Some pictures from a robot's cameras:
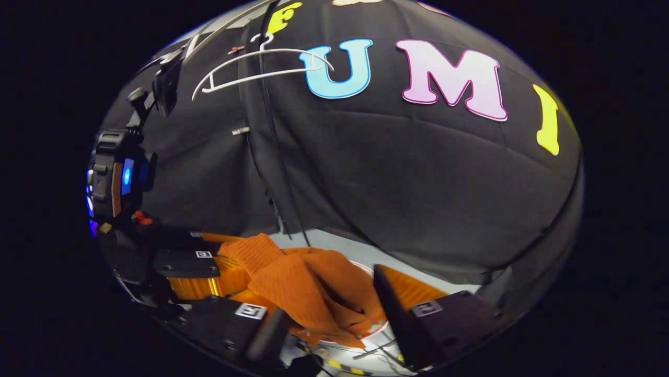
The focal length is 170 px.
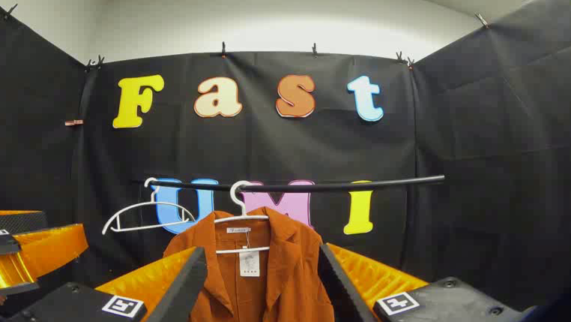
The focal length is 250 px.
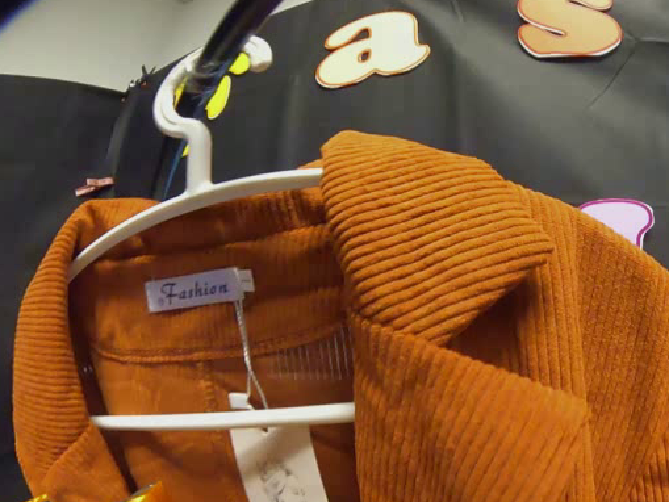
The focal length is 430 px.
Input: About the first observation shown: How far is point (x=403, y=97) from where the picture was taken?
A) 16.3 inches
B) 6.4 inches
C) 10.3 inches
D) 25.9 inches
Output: A)
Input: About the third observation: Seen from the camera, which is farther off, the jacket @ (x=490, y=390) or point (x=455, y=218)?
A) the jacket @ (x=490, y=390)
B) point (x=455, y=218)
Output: B)
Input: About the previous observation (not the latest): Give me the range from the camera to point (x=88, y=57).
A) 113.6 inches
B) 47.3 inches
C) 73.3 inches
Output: B)
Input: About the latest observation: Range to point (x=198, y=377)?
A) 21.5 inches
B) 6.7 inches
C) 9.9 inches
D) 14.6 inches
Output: B)
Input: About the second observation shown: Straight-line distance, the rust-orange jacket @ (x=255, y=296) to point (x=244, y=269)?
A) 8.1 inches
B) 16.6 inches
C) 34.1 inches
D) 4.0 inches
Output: D)
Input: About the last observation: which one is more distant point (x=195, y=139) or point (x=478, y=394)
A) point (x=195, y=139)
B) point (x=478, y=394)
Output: A)
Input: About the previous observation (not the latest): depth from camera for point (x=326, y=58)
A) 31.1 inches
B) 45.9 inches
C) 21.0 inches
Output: B)
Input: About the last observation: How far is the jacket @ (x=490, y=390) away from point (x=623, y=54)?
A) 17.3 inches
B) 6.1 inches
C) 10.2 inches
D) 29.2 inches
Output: D)
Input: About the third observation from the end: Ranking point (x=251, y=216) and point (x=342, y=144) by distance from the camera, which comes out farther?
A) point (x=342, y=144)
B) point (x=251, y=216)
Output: B)
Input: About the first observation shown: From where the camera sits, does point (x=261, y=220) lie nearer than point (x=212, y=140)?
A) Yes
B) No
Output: B)
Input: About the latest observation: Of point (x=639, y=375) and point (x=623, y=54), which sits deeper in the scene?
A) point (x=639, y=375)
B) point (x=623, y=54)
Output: B)
